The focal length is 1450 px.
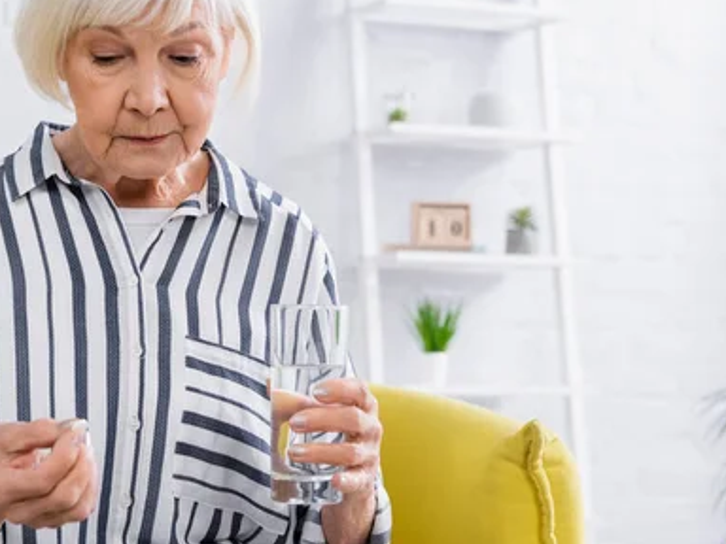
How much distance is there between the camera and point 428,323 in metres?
3.40

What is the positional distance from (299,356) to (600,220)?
2.61 meters

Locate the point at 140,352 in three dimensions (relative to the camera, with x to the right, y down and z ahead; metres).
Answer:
(-0.22, 0.08, 1.44)

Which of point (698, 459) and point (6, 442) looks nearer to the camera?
point (6, 442)

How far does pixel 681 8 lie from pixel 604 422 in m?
1.10

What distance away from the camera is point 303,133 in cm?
346

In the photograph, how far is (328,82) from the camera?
3.49 meters

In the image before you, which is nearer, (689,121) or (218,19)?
(218,19)

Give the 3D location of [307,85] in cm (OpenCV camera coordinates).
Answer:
(-13, -45, 347)

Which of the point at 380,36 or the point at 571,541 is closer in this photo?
the point at 571,541

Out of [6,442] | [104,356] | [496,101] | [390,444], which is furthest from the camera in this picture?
[496,101]

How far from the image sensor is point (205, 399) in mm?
1463

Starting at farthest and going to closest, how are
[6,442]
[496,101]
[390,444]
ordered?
[496,101]
[390,444]
[6,442]

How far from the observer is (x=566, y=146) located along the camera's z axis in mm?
3702

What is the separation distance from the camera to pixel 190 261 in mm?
1507

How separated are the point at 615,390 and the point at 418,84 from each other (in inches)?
36.9

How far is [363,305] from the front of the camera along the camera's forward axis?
3366 mm

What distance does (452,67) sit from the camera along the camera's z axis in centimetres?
361

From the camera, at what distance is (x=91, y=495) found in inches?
44.9

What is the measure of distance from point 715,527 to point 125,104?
2.82 metres

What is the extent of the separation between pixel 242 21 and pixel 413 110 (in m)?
2.08

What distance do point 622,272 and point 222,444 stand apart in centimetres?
243

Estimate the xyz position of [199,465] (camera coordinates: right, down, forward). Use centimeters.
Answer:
(-16, 19, 145)
